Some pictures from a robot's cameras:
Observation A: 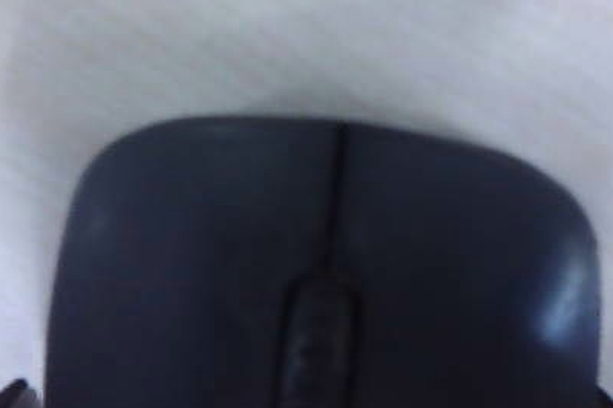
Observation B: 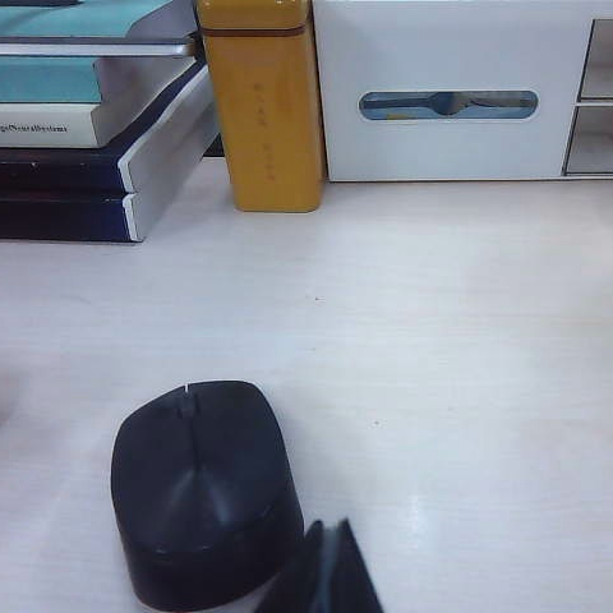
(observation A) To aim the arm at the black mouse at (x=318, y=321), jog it 0.3 centimetres right and 1.6 centimetres up.
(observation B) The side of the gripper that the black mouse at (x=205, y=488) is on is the left.
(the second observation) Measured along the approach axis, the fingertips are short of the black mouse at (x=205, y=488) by 7.3 centimetres.
